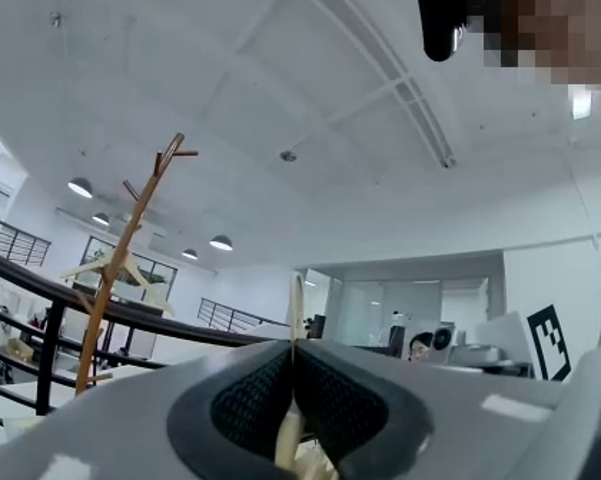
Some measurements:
Q1. Let me know the depth of point (182,297). Use m. Digits only.
A1. 6.21

Q2. So is point (326,366) further from the camera than 0.1 meters, would you say?
A2. no

Q3. Seen from the camera, which is farther off, point (379,110) or point (272,240)?
A3. point (272,240)

Q4. Distance from point (392,377) to point (379,110) in m? Digits only.
A4. 2.88

